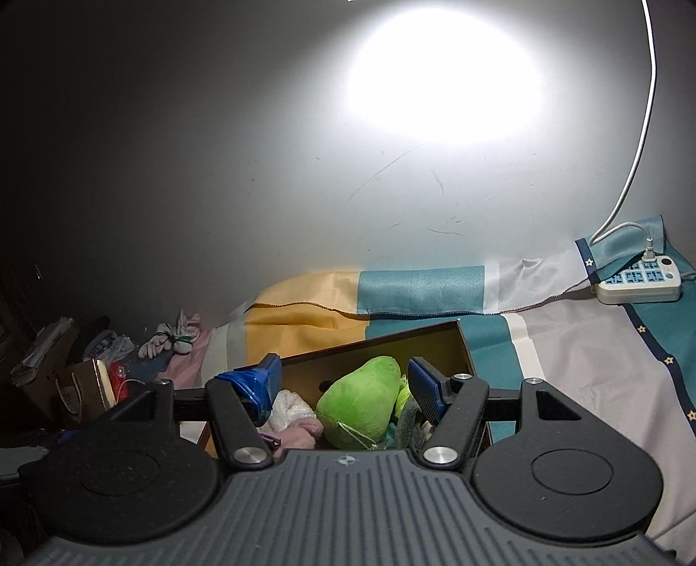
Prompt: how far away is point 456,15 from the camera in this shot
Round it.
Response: 37 centimeters

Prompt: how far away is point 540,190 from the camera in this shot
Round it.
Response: 48 centimeters

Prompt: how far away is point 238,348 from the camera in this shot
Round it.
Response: 58 centimeters

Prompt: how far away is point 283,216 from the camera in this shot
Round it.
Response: 62 centimeters

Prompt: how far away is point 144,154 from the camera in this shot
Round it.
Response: 62 centimeters

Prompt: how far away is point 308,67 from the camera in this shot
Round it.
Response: 47 centimeters

